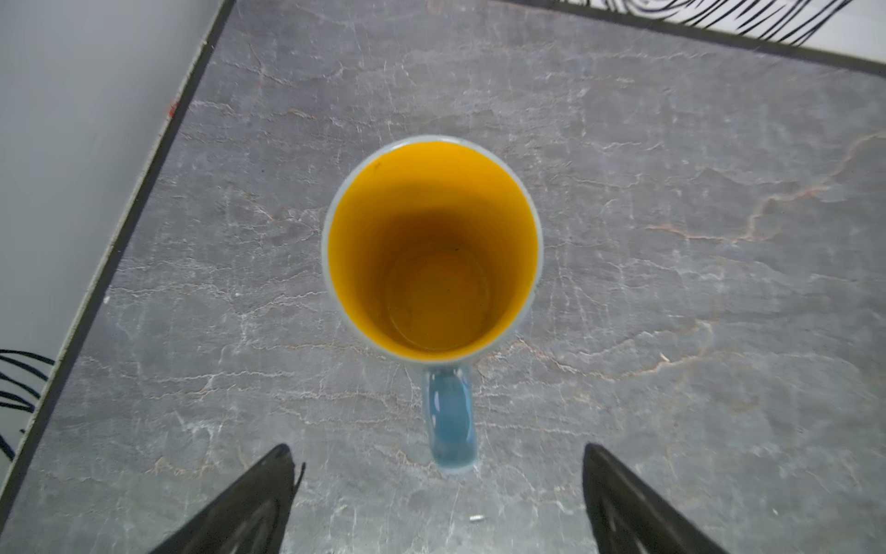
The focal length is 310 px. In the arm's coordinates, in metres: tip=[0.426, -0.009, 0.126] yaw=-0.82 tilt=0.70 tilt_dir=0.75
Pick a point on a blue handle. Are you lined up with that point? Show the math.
Blue handle: at (450, 421)
Going straight down, the gripper lands at: (440, 437)
Offset right in the picture: about 0.003 m
Offset up in the picture: about 0.005 m
Picture right, in the arm's axes = (cos(yaw), sin(yaw)) = (cos(-0.82), sin(-0.82)) = (0.682, -0.731)
Picture up, in the arm's axes = (-sin(yaw), cos(yaw)) = (0.731, 0.682)
Move = offset right * picture right + offset up * picture up = 0.003 * (0.682, -0.731) + 0.005 * (0.731, 0.682) = (0.006, 0.001) m
New position = tip + move = (0.426, -0.009) + (0.006, 0.001) = (0.432, -0.008) m
Distance to move = sqrt(0.006^2 + 0.001^2) = 0.006 m
Lined up (within 0.02 m)? 0.006 < 0.02, so yes
